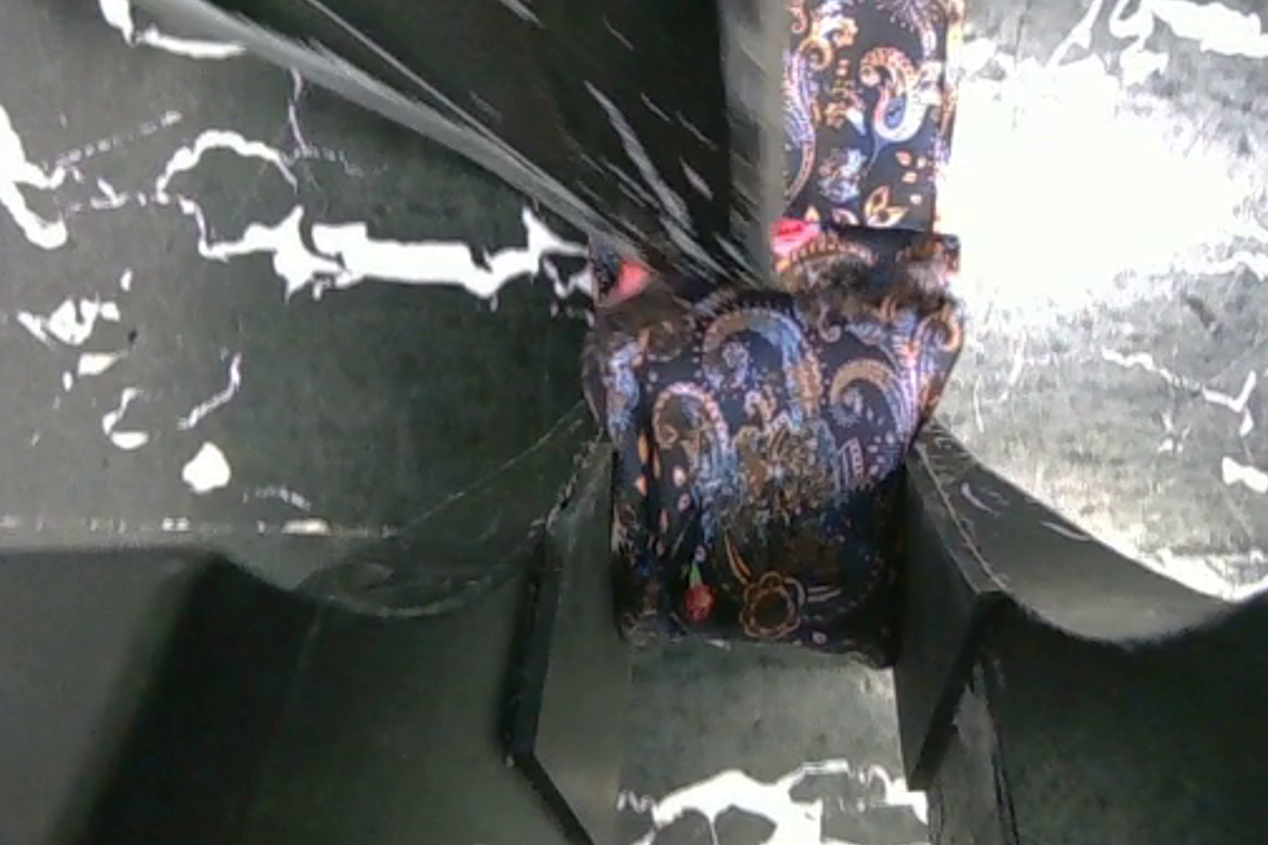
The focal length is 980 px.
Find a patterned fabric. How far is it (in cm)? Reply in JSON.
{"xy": [761, 411], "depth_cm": 11.8}
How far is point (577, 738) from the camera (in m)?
0.070
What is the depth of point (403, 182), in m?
0.151
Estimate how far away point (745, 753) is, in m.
0.158
